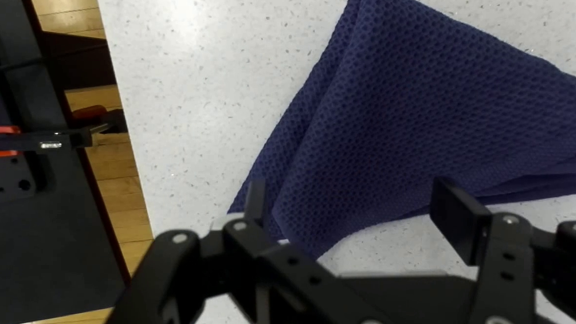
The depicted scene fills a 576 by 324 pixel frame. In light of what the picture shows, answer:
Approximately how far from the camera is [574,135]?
0.837 ft

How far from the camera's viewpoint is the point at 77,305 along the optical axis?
0.406 metres

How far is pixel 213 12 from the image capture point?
25.2cm

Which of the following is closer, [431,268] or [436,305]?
[436,305]

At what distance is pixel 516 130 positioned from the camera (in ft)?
0.830

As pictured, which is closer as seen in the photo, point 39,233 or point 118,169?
point 39,233

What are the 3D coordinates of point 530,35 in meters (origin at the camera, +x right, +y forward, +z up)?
(0.174, 0.257, 0.091)

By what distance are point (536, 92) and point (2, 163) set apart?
46.4 centimetres

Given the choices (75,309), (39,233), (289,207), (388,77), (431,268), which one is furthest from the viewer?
(75,309)

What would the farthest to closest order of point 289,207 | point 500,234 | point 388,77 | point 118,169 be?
1. point 118,169
2. point 289,207
3. point 388,77
4. point 500,234

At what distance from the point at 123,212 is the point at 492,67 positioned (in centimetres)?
122.4

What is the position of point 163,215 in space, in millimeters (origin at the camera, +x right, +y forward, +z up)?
(-102, 293, -44)

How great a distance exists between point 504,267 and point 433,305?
0.067ft

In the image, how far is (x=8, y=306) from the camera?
1.337 feet

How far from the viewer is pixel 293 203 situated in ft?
0.831

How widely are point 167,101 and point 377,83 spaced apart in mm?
153

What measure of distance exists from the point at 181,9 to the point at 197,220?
0.162 metres

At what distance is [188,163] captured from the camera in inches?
11.08

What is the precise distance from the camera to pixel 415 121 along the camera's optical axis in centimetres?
25.4

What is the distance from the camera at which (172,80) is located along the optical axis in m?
0.264

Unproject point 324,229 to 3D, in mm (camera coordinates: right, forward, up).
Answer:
(27, 270, -51)

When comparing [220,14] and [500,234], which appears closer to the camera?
[500,234]

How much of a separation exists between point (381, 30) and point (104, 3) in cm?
19.3
